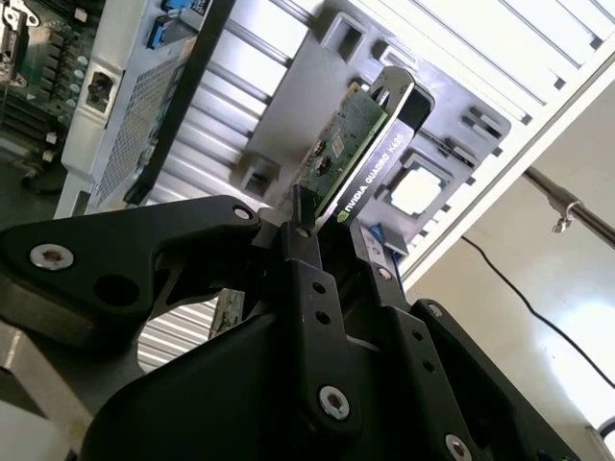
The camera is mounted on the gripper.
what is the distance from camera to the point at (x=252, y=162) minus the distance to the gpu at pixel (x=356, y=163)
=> by 24.1 centimeters
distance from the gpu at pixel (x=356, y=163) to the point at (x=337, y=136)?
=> About 1.9 centimeters.
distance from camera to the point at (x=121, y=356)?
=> The point at (x=121, y=356) sits about 6.7 centimeters away.
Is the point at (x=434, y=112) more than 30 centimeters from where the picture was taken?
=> Yes.
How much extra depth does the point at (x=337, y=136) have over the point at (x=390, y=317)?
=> By about 4.6 centimeters.
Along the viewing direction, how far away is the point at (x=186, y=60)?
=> The camera is 32.0 centimeters from the point at (x=186, y=60).
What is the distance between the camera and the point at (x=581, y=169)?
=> I'd say 131.7 centimeters.
